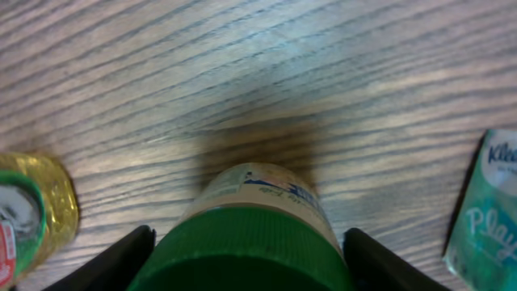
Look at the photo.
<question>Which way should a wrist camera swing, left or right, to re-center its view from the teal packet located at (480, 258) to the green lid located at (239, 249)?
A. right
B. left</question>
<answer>B. left</answer>
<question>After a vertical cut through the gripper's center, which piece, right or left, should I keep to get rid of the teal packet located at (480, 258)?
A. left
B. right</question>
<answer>A. left</answer>
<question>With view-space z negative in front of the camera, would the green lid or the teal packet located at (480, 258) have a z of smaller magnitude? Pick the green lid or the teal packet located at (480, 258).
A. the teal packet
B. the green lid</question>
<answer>B. the green lid</answer>
